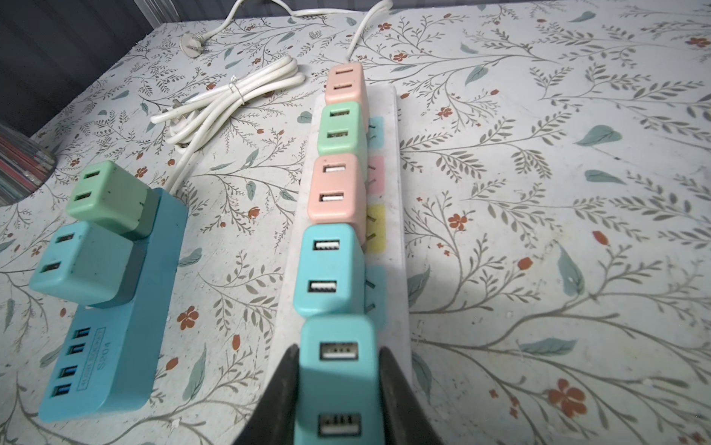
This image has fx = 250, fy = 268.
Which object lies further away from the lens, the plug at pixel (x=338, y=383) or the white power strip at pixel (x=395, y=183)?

the white power strip

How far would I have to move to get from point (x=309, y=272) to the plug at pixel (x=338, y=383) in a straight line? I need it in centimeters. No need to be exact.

4 cm

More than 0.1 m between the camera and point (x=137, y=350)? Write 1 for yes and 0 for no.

1

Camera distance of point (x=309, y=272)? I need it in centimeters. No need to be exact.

11 cm

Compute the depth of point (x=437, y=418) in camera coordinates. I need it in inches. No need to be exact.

6 in

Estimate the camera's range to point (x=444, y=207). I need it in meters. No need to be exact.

0.20 m

